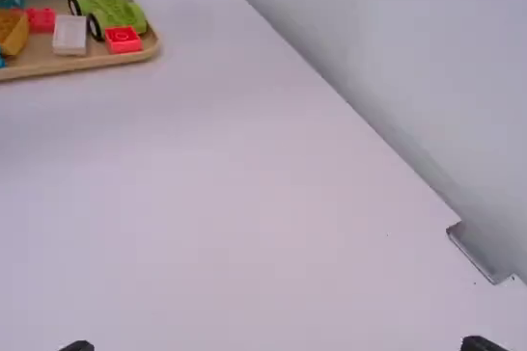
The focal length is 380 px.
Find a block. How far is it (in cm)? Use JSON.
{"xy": [69, 29], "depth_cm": 41.9}
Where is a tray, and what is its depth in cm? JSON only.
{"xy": [36, 60], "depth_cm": 39.6}
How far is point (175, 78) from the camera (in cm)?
42.6
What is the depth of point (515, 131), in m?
0.325
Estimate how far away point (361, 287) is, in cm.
30.6
